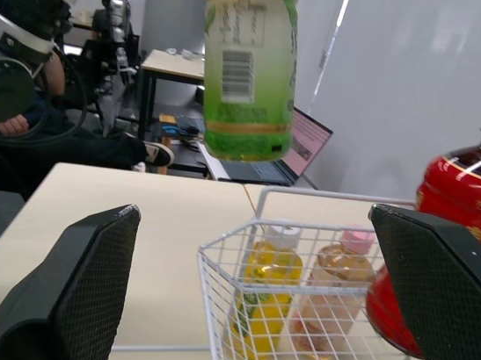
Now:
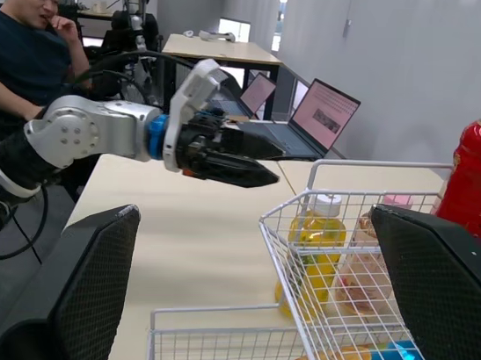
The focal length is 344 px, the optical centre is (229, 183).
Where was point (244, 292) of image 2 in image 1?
[190, 327]
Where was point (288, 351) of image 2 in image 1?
out of view
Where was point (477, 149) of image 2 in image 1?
[442, 187]
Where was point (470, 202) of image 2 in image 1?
hidden
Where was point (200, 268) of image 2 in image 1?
[145, 296]
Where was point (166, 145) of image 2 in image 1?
moved
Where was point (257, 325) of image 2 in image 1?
out of view
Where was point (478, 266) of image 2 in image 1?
on the gripper
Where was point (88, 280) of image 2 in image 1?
on the gripper
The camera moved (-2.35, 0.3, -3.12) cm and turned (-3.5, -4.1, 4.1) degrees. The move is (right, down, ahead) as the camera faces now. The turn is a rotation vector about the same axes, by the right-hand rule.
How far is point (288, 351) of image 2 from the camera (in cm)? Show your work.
Same point in image 1: out of view, so can't triangulate
Depth ≈ 35.2 cm
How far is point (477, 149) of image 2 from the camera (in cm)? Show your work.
Same point in image 1: (442, 187)
Lens distortion: small
Without the rotation = (442, 187) rotated by (3.5, 4.1, -4.1) degrees = (477, 149)
Disparity in x = 477 − 477 = 0 px, too small to triangulate
Depth ≈ 20.1 cm
